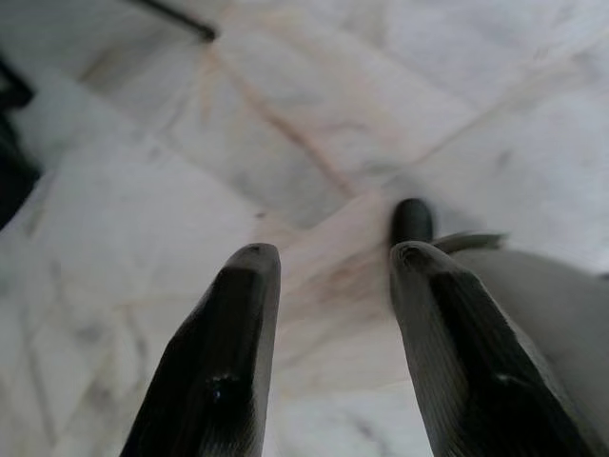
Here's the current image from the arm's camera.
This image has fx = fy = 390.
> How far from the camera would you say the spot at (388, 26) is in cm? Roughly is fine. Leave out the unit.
63
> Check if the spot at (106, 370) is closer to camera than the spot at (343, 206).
nope
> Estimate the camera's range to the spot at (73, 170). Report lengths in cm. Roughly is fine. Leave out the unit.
85
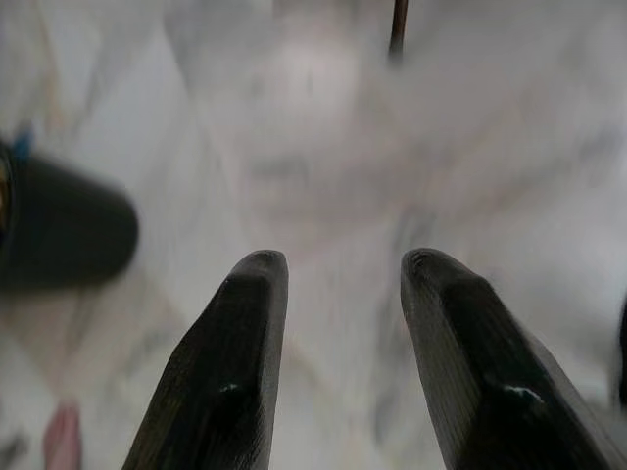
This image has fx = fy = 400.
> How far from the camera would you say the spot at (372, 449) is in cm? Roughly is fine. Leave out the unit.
62
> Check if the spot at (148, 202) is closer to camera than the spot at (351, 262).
nope
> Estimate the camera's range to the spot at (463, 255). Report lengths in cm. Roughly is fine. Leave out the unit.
62
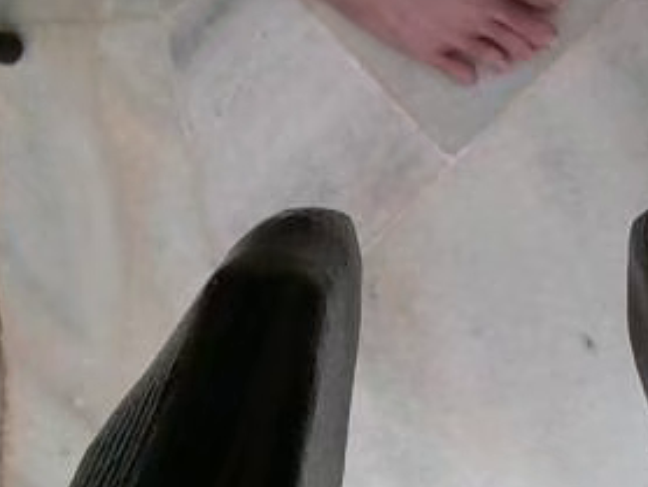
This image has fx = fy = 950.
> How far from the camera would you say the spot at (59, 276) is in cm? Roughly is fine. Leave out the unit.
76
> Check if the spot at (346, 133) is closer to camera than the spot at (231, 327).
nope
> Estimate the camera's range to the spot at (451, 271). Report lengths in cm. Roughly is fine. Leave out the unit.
66
